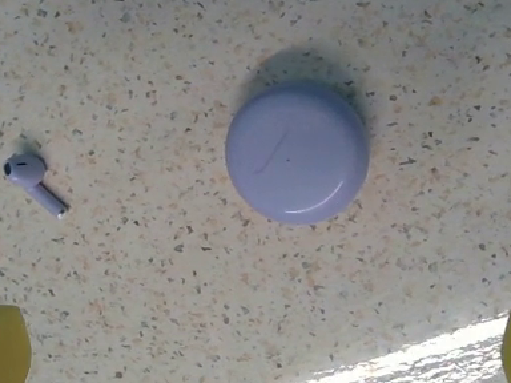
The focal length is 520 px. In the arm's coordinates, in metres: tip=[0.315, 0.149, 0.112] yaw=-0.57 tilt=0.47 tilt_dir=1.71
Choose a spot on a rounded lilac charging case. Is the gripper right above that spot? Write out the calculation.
Rounded lilac charging case: pixel (297, 146)
Going straight down, the gripper lands at: (344, 215)
Error right in the picture ≈ -0.015 m
Error up in the picture ≈ 0.022 m
Picture right, in the arm's axes = (cos(yaw), sin(yaw)) = (cos(-0.57), sin(-0.57)) = (0.842, -0.540)
Picture up, in the arm's axes = (-sin(yaw), cos(yaw)) = (0.540, 0.842)
Move = error right · picture right + error up · picture up = -0.015 · (0.842, -0.540) + 0.022 · (0.540, 0.842) = (-0.001, 0.027) m
Target = tip + move = (0.315, 0.149) + (-0.001, 0.027) = (0.314, 0.176) m
Length of the move = √((-0.001)² + 0.027²) = 0.027 m
Lined up (within 0.02 m)? 0.027 ≥ 0.02, so no
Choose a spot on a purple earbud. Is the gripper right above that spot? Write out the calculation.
Purple earbud: pixel (24, 169)
Going straight down, the gripper lands at: (344, 215)
Error right in the picture ≈ -0.134 m
Error up in the picture ≈ 0.009 m
Picture right, in the arm's axes = (cos(yaw), sin(yaw)) = (cos(-0.57), sin(-0.57)) = (0.842, -0.540)
Picture up, in the arm's axes = (-sin(yaw), cos(yaw)) = (0.540, 0.842)
Move = error right · picture right + error up · picture up = -0.134 · (0.842, -0.540) + 0.009 · (0.540, 0.842) = (-0.108, 0.080) m
Target = tip + move = (0.315, 0.149) + (-0.108, 0.080) = (0.207, 0.229) m
Length of the move = √((-0.108)² + 0.080²) = 0.134 m
Lined up (within 0.02 m)? 0.134 ≥ 0.02, so no
